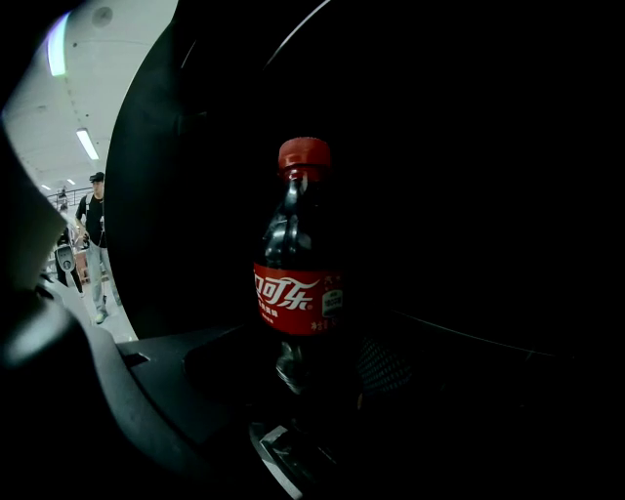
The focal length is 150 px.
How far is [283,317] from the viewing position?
0.07 meters

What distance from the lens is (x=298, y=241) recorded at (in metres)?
0.07

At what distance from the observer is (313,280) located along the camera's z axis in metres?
0.07

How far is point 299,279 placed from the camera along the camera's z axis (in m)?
0.07

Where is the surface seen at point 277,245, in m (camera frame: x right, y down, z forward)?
(-0.017, -0.001, 0.071)

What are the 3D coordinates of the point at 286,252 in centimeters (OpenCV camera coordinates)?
(-1.2, 0.2, 6.9)

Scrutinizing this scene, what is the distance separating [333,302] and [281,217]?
0.05 meters

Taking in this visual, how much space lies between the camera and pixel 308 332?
0.233 feet

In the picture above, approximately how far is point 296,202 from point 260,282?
0.155ft

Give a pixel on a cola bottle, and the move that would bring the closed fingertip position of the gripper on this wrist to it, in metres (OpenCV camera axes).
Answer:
(298, 284), offset (0.000, -0.036, -0.037)

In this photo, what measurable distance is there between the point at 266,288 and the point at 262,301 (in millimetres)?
10

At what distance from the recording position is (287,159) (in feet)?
0.24

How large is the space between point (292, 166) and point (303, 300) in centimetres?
7.2

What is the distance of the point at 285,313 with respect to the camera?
0.234 ft

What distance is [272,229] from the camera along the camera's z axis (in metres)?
0.08
